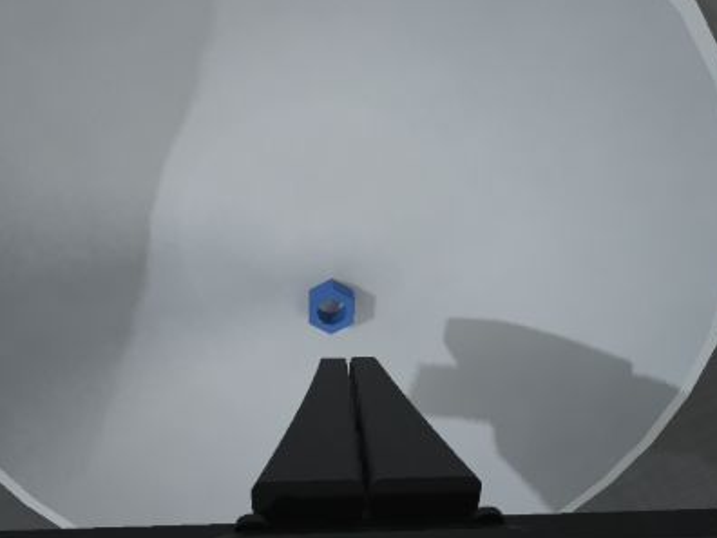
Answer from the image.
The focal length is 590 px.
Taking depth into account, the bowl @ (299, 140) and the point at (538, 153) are 2.4 inches apart.
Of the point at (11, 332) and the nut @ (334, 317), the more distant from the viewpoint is the nut @ (334, 317).
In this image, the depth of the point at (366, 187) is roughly 6.2 inches.
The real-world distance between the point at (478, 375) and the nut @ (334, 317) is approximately 1.8 inches.
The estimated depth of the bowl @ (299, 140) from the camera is 5.9 inches.
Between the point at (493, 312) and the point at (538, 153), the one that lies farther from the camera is the point at (493, 312).
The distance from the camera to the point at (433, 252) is 6.7 inches.
